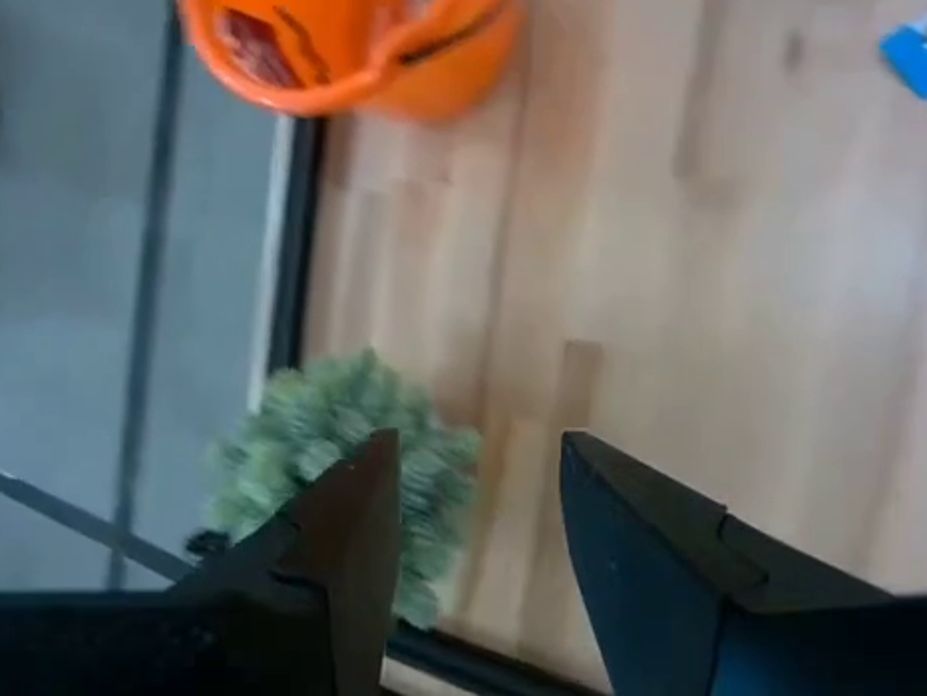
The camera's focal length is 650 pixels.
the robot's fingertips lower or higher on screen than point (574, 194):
lower
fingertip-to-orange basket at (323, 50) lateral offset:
left by 0.07 m
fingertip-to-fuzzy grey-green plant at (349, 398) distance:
0.23 m
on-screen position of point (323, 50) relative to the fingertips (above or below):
above
